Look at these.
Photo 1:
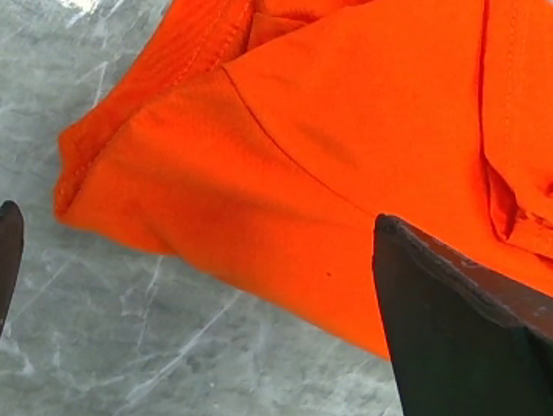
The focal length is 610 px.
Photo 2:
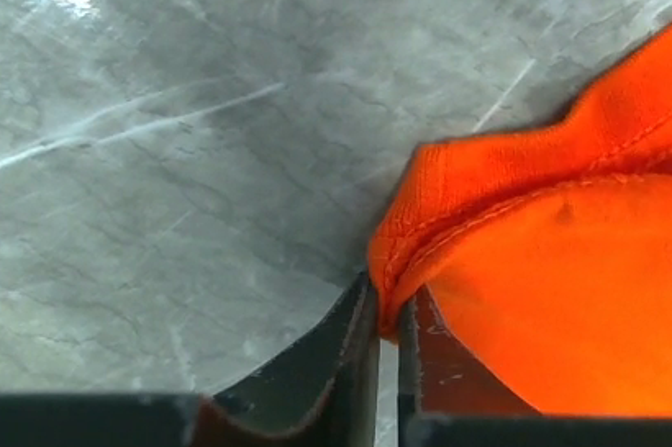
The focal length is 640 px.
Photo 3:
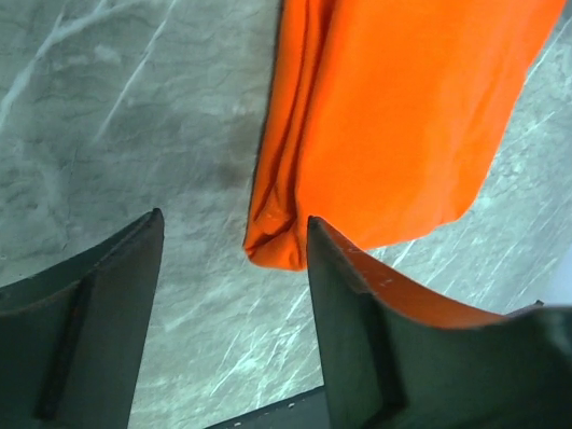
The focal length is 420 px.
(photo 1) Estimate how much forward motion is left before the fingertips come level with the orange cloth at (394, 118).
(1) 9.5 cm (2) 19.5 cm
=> (1)
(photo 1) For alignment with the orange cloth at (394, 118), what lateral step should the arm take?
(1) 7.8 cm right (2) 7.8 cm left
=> (1)
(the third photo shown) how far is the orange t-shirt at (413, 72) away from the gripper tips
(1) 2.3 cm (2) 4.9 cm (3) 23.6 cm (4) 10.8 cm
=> (4)
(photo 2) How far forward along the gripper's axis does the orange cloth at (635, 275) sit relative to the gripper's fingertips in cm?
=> 0.7 cm
